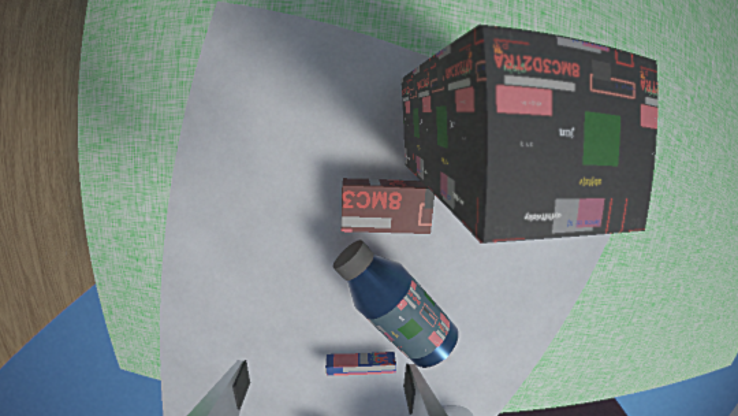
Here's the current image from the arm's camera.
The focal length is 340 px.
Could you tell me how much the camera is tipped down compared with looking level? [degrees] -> 74
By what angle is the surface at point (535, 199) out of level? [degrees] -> 0
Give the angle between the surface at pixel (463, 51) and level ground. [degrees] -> 90
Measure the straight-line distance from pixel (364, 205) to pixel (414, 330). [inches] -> 4
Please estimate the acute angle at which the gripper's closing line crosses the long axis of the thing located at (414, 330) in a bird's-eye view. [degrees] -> 48
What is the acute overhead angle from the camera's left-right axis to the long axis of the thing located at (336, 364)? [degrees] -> 2
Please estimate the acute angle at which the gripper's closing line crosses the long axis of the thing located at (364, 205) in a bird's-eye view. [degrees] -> 1
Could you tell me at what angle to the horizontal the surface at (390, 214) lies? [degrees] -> 0
